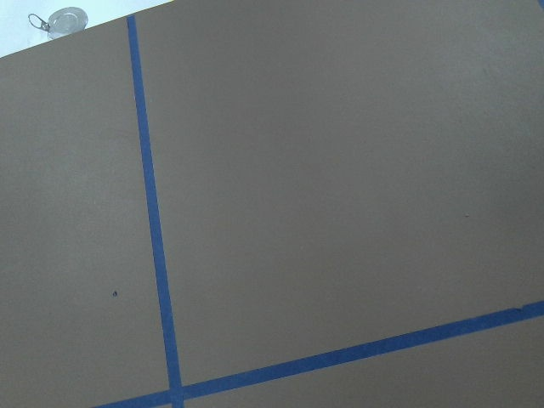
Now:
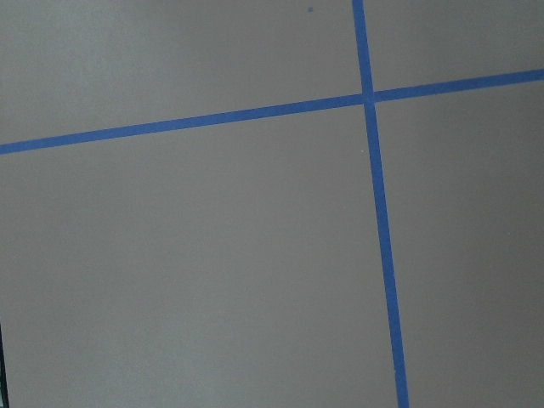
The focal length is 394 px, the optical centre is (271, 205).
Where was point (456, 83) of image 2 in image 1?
[272, 370]
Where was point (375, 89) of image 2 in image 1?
[183, 383]
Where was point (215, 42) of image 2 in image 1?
[19, 338]
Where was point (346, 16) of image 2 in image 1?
[151, 299]
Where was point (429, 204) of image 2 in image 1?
out of view
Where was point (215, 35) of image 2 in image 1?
[20, 329]
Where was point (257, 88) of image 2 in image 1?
[58, 390]
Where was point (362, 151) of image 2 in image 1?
out of view
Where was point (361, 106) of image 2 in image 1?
[169, 405]
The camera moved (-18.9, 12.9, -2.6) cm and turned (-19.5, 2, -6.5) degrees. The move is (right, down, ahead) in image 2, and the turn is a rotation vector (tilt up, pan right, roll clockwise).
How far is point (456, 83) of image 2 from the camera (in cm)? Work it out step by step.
In image 1: (272, 370)
Lens distortion: small
Without the rotation = (272, 370) rotated by (19.5, -2, 6.5) degrees = (249, 226)
Shift in x = 249 - 456 = -207 px
Pixels from centre = 249 - 271 = -22 px
Depth = (focal length · move right - pixels from centre · move ahead) / shift = (394 · (-18.9) - (-22) · (-2.6)) / (-207) = (-7446.6 - 57.2) / (-207) = -7503.8 / (-207) = 36.3 cm
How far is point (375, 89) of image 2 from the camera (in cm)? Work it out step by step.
In image 1: (183, 383)
Lens distortion: small
Without the rotation = (183, 383) rotated by (19.5, -2, 6.5) degrees = (165, 229)
Shift in x = 165 - 375 = -210 px
Pixels from centre = 165 - 271 = -106 px
Depth = (focal length · move right - pixels from centre · move ahead) / shift = (394 · (-18.9) - (-106) · (-2.6)) / (-210) = (-7446.6 - 275.6) / (-210) = -7722.2 / (-210) = 36.8 cm
